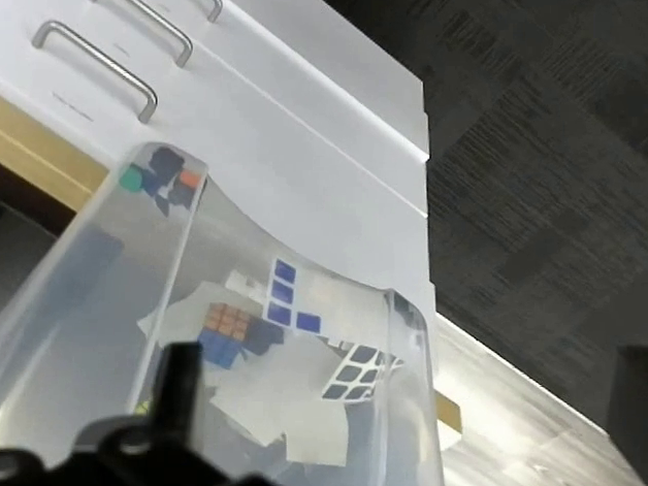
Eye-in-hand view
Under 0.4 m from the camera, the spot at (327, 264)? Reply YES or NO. NO.
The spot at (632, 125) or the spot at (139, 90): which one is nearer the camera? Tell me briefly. the spot at (139, 90)
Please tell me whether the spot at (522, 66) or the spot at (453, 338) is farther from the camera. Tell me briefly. The spot at (453, 338) is further away.
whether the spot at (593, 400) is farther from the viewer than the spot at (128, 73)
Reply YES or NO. YES.
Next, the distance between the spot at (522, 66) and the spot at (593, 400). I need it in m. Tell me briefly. Approximately 0.83 m.
